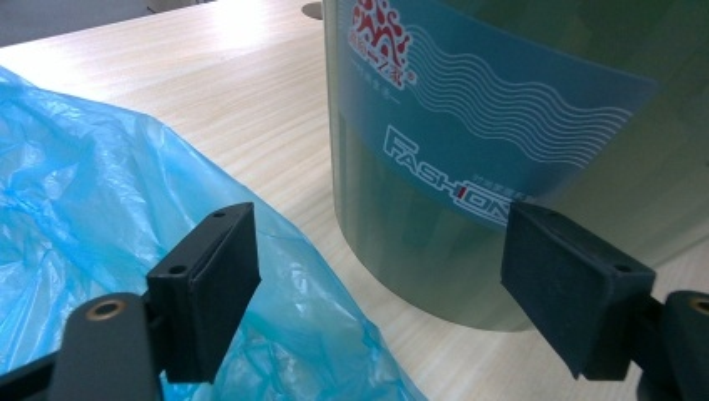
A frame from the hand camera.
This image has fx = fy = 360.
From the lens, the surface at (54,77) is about 26.8 centimeters away.
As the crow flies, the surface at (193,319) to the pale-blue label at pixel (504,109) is 7.6 centimeters.
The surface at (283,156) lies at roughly 23.7 centimeters from the camera.
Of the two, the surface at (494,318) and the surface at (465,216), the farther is the surface at (494,318).
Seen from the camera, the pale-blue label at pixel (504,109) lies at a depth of 7.9 centimeters.
